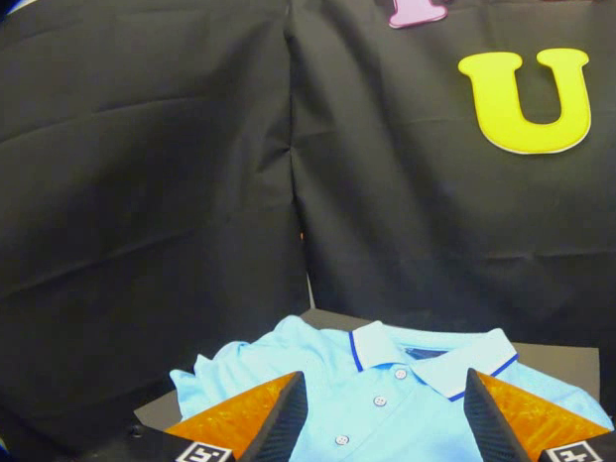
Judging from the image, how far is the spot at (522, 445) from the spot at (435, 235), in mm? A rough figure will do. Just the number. 754
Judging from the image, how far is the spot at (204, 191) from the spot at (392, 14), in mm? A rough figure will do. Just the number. 742
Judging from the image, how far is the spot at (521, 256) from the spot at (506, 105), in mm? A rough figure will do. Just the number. 433
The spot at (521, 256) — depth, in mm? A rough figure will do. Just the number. 658
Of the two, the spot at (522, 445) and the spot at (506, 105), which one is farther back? spot at (506, 105)
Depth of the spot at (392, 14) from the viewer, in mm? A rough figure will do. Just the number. 702
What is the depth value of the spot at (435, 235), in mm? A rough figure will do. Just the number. 766
